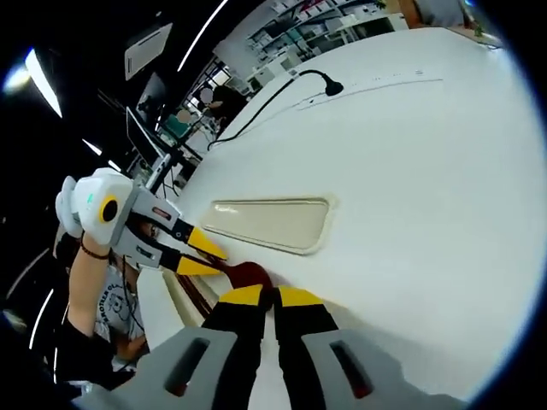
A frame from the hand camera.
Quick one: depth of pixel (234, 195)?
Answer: Measured from the camera, pixel (234, 195) is 29.2 cm away.
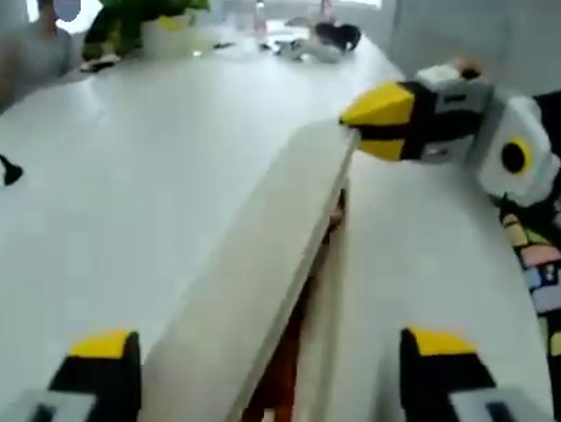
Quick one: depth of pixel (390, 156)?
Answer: Measured from the camera, pixel (390, 156) is 18.6 cm away.
